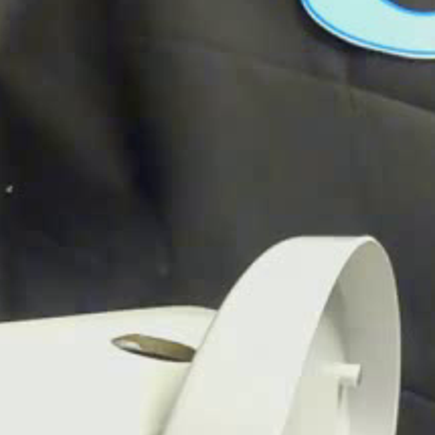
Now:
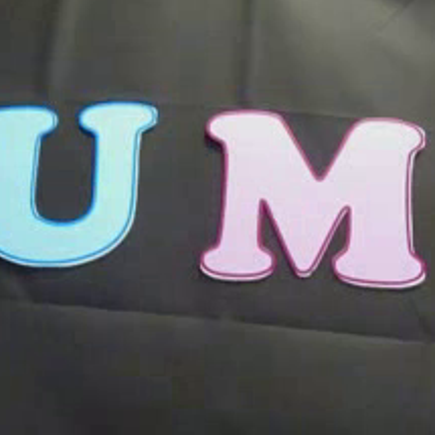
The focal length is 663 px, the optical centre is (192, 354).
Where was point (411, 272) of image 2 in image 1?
out of view
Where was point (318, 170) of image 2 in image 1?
out of view
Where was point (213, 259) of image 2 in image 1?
out of view
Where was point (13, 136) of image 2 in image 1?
out of view
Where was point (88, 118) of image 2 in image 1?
out of view
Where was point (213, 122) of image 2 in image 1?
out of view
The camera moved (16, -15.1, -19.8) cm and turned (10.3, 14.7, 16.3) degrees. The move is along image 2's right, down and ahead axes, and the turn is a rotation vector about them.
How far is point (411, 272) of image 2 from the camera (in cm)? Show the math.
In image 1: out of view, so can't triangulate
Depth ≈ 93.7 cm
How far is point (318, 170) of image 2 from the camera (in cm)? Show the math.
In image 1: out of view, so can't triangulate
Depth ≈ 97.8 cm
